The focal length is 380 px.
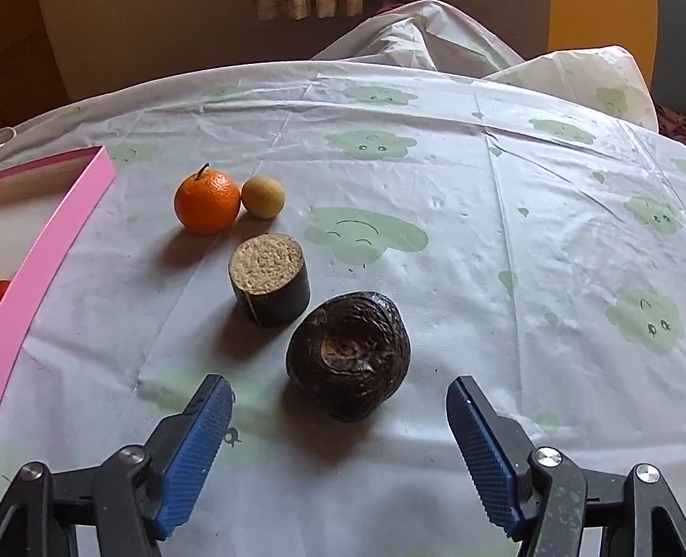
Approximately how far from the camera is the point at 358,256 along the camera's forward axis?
19.3cm

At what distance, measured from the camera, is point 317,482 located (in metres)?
0.120

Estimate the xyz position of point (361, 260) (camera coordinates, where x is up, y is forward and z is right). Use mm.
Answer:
(9, 192, 10)

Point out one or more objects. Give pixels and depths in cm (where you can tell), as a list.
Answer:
- longan (264, 197): 20.4 cm
- water chestnut (348, 354)

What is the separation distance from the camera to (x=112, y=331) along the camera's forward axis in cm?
16.4

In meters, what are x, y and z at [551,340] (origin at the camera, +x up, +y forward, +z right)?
(-0.029, 0.155, 0.098)

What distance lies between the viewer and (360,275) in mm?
186

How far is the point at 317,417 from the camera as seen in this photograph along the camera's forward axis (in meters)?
0.137

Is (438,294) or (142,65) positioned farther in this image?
(142,65)

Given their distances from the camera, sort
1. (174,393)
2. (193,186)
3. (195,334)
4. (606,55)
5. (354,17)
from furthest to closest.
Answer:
(354,17)
(606,55)
(193,186)
(195,334)
(174,393)

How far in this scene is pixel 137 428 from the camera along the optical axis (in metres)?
0.131

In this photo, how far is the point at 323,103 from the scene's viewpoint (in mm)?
313

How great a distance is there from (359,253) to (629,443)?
6.50 inches

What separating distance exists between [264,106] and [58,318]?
9.84 inches

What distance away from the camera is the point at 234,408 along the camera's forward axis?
14.0 centimetres

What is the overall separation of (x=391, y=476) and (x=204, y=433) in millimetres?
69

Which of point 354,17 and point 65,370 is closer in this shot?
point 65,370

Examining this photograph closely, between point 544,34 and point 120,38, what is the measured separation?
4.761ft
